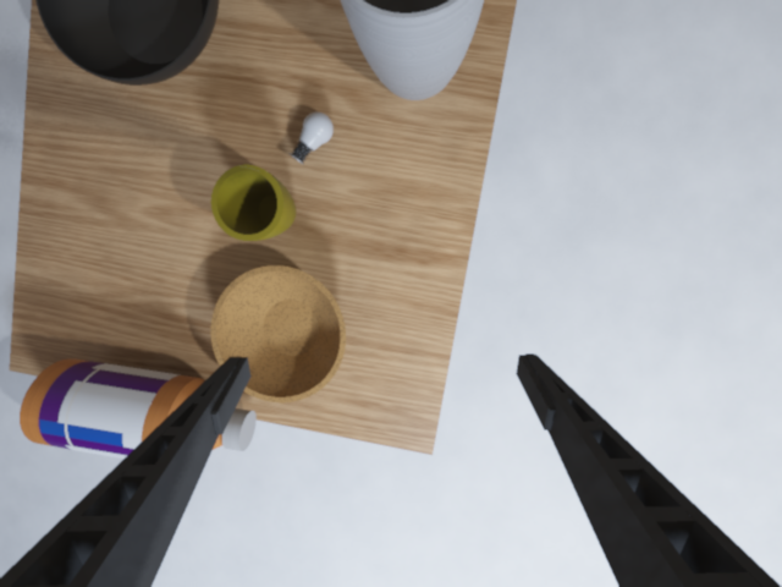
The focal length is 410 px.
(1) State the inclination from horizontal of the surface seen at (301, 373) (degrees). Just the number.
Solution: 47
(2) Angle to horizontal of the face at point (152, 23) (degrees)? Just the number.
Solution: 0
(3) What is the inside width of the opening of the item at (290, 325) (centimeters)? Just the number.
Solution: 9.5
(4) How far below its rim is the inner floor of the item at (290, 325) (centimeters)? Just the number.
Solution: 3.0
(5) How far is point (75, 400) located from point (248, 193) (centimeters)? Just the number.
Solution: 19.4
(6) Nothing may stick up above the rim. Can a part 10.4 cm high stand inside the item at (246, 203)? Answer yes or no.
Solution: No.
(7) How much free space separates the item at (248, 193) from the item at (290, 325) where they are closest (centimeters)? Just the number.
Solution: 1.9
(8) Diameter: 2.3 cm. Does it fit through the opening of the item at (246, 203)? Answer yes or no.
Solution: Yes.
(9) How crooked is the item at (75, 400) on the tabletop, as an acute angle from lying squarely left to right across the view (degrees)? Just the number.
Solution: 7
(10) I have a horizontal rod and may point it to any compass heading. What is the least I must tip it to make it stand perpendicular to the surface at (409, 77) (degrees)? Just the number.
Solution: 4
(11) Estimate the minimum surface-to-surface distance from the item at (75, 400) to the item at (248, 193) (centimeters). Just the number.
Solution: 11.9
